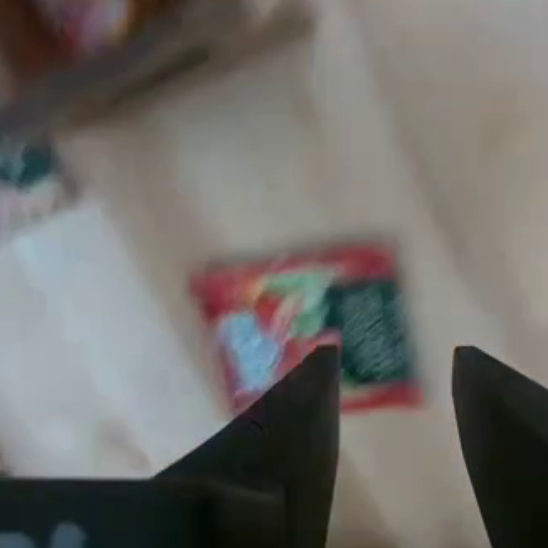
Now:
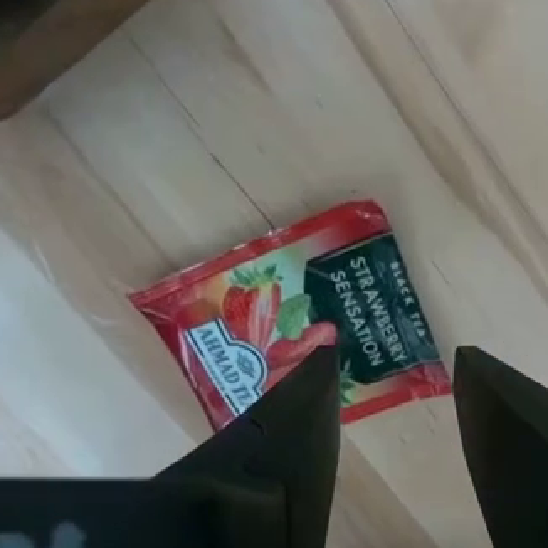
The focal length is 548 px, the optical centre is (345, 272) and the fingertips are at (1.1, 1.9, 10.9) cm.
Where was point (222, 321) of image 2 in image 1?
[253, 313]
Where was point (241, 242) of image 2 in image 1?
[280, 258]
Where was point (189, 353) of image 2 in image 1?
[223, 333]
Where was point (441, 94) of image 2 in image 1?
[451, 179]
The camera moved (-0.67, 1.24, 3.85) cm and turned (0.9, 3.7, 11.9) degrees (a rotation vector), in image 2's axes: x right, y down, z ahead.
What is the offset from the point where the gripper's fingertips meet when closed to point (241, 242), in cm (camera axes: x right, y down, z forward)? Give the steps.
Match in image 1: (280, 258)
Lens distortion: small
Corrected for the turn = (280, 258) rotated by (-0.9, -3.7, -11.9) degrees = (243, 284)
Parallax in y = 284 - 242 = 42 px
Pixels from centre = 284 - 272 = 12 px
Depth = (focal length × move down - pixels from centre × move ahead) / parallax = (548 × 1.24 - 12 × 3.85) / 42 = (679.52 - 46.2) / 42 = 633.32 / 42 = 15.1 cm
Right of the camera = (x - centre x) × depth / focal length = (241 - 345) × 15.1 / 548 = -2.9 cm
Down from the camera = (y - centre y) × depth / focal length = (242 - 272) × 15.1 / 548 = -0.8 cm
Offset = (right, down, depth) - fingertips = (-2.9, -0.8, 15.1) - (1.1, 1.9, 10.9) = (-4.0, -2.7, 4.2) cm
Between the fingers? no
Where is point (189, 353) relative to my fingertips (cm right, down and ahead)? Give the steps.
Match in image 1: (223, 333)
Lens distortion: small
Corrected for the turn = (223, 333) rotated by (-0.9, -3.7, -11.9) degrees = (202, 371)
Parallax in y = 371 - 353 = 18 px
Pixels from centre = 371 - 272 = 99 px
Depth = (focal length × move down - pixels from centre × move ahead) / parallax = (548 × 1.24 - 99 × 3.85) / 18 = (679.52 - 381.15) / 18 = 298.37 / 18 = 16.6 cm
Right of the camera = (x - centre x) × depth / focal length = (189 - 345) × 16.6 / 548 = -4.7 cm
Down from the camera = (y - centre y) × depth / focal length = (353 - 272) × 16.6 / 548 = 2.5 cm
Offset = (right, down, depth) - fingertips = (-4.7, 2.5, 16.6) - (1.1, 1.9, 10.9) = (-5.8, 0.6, 5.7) cm
Between the fingers? no
